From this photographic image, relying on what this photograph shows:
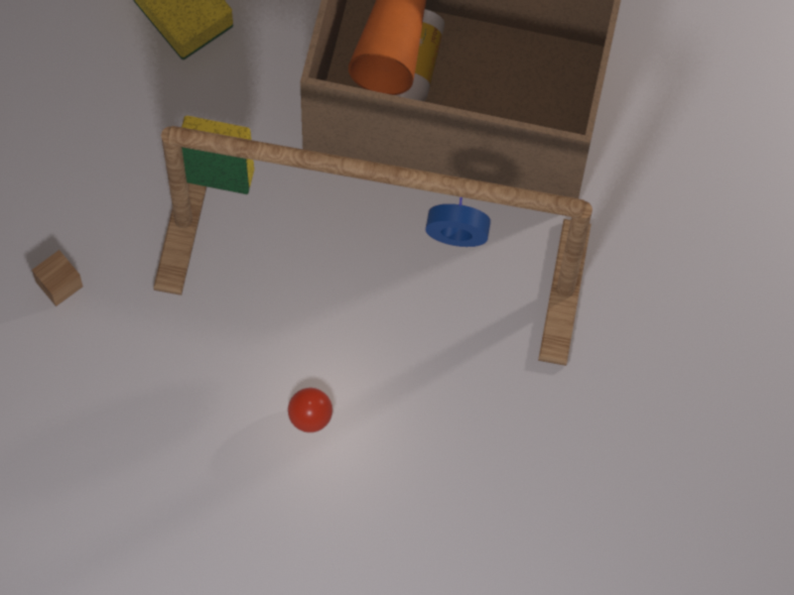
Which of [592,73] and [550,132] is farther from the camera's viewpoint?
[592,73]

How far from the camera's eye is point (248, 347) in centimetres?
272.7

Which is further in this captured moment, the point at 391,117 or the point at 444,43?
the point at 444,43

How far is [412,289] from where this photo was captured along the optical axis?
9.035ft

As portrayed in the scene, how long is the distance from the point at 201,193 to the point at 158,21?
0.202m

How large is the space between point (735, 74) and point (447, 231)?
429 millimetres

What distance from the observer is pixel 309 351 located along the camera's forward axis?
8.947ft

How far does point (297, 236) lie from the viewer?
109.16 inches

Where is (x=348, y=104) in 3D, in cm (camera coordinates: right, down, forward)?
(-4.9, -19.7, 267.4)

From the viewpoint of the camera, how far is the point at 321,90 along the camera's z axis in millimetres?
2658

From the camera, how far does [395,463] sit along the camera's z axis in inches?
105.72

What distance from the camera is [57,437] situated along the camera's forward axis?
105.84 inches

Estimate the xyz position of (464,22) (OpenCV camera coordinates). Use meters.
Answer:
(0.074, -0.301, 2.863)

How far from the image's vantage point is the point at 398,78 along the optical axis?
2768 millimetres

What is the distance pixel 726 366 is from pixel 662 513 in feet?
0.574

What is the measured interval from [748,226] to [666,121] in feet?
0.486

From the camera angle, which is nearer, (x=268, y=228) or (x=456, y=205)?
(x=456, y=205)
